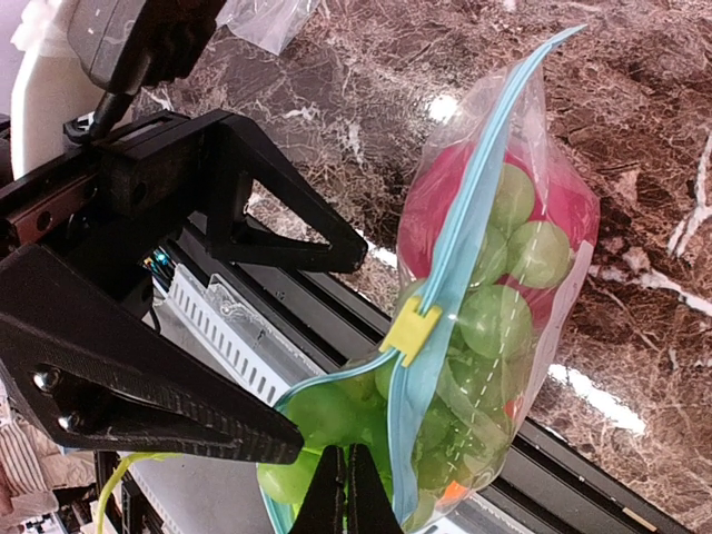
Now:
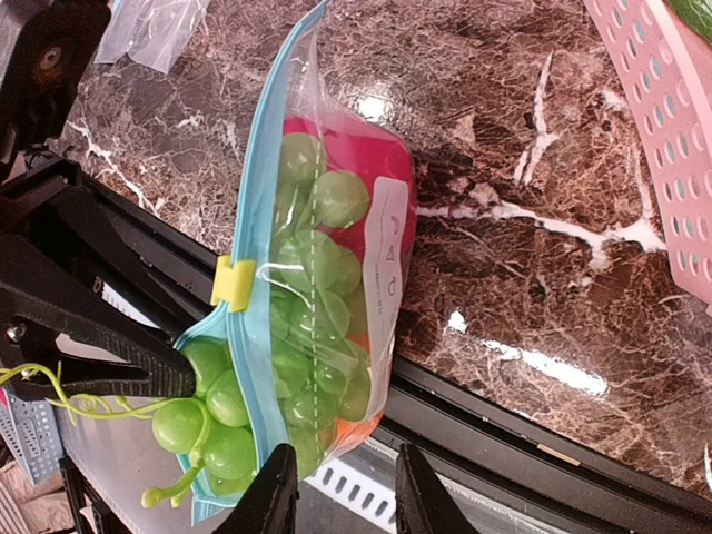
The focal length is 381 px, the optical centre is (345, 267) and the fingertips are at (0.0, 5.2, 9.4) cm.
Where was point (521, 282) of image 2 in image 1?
[653, 354]
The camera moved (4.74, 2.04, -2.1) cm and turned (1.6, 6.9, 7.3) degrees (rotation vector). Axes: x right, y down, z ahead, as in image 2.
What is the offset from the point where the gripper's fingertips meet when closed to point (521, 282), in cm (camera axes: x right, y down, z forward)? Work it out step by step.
In image 1: (653, 354)
Lens distortion: too large to triangulate
Depth ≈ 17.4 cm
Right of the camera ≈ 8.6 cm
Down from the camera ≈ 0.7 cm
Offset = (right, down, depth) - fingertips = (8.6, 0.7, 17.4) - (0.0, 5.2, 9.4) = (8.6, -4.5, 8.0) cm
Is that point where the fingertips would close? no
